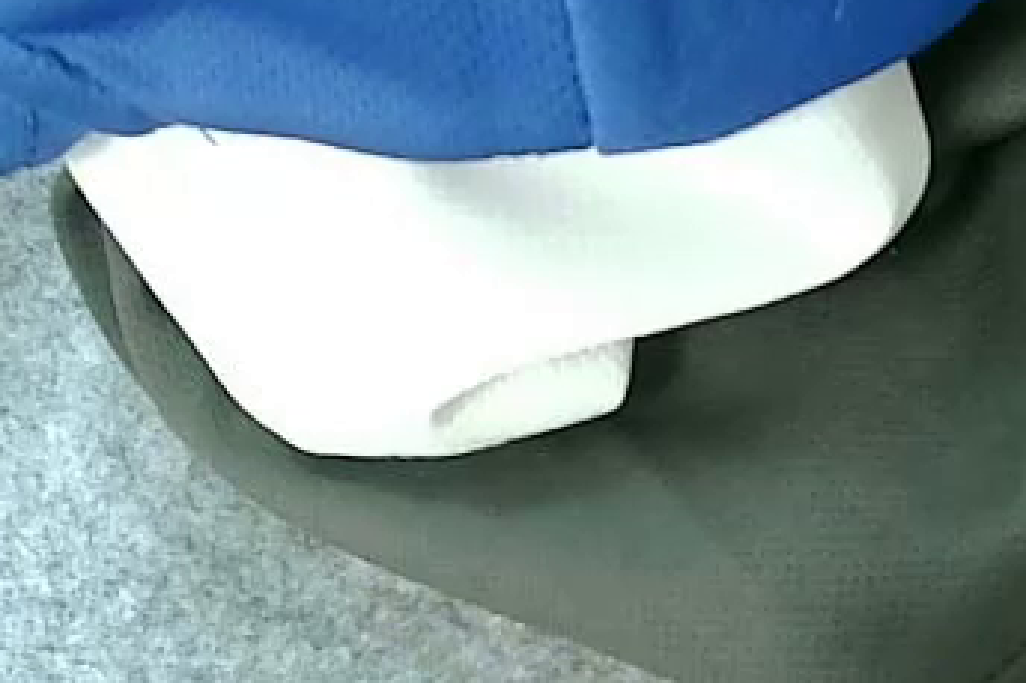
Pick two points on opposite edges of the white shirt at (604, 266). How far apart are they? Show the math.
True span ≈ 8.5 cm
Edge pixels: (162, 305), (890, 241)
Span in the image = √((890 − 162)² + (305 − 241)²) = 731 px
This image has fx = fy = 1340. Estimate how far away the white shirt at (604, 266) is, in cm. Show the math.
Depth = focal length × true span / span in the image = 1340 × 8.5 / 731 = 15.6 cm
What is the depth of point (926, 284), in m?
0.157
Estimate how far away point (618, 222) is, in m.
0.141
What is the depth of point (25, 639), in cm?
23.9
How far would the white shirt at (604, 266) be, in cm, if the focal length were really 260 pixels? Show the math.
Depth = focal length × true span / span in the image = 260 × 8.5 / 731 = 3.0 cm
